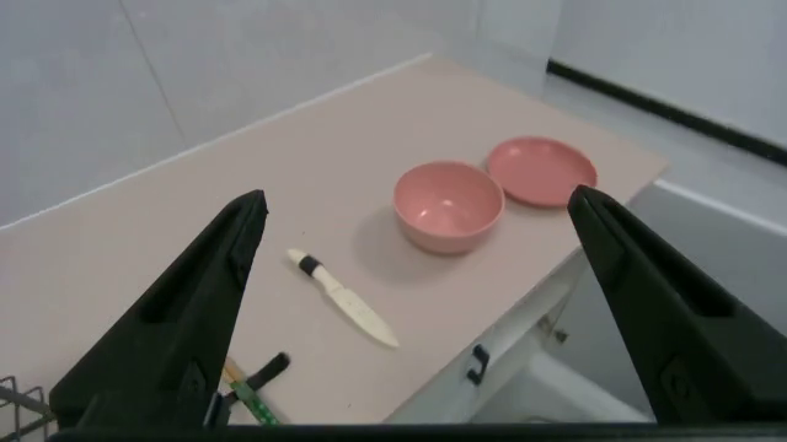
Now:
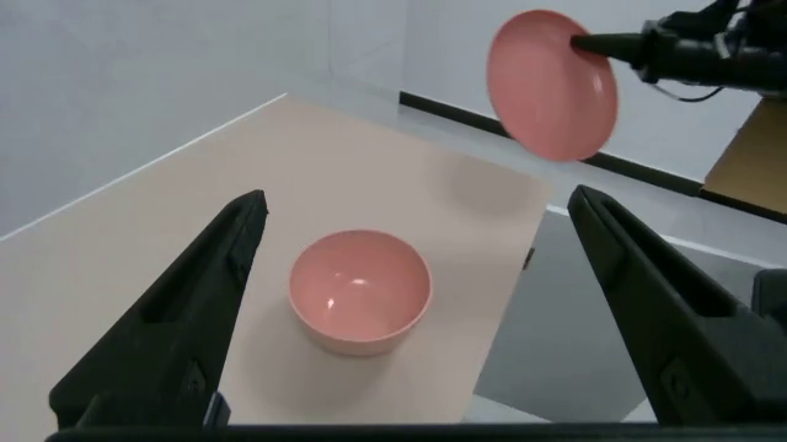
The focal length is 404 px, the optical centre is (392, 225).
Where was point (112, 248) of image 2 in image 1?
[282, 154]
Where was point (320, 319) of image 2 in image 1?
[413, 219]
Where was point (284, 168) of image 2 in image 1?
[414, 113]
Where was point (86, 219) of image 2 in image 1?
[269, 132]
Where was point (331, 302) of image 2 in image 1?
[424, 212]
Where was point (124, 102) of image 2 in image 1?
[305, 47]
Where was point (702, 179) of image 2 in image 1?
out of view
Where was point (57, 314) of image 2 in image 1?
[245, 189]
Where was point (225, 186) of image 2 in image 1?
[365, 121]
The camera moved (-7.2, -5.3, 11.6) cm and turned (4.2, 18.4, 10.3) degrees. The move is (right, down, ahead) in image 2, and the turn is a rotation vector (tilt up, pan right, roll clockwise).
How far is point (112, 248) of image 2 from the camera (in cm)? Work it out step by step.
Same point in image 1: (282, 154)
Lens distortion: small
With the camera's turn undone = (282, 154) rotated by (-4.2, -18.4, -10.3) degrees = (115, 212)
Parallax in y = 212 - 248 = -36 px
Pixels from centre = 212 - 225 = -13 px
Depth = (focal length * move down - pixels from centre * move ahead) / parallax = (404 * (-5.3) - (-13) * 11.6) / (-36) = (-2141.2 - (-150.8)) / (-36) = -1990.4 / (-36) = 55.3 cm
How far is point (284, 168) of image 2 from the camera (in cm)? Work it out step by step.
Same point in image 1: (414, 113)
Lens distortion: small
With the camera's turn undone = (414, 113) rotated by (-4.2, -18.4, -10.3) degrees = (264, 150)
Parallax in x = 264 - 284 = -20 px
Pixels from centre = 264 - 392 = -128 px
Depth = (focal length * move right - pixels from centre * move ahead) / parallax = (404 * (-7.2) - (-128) * 11.6) / (-20) = (-2908.8 - (-1484.8)) / (-20) = -1424 / (-20) = 71.2 cm
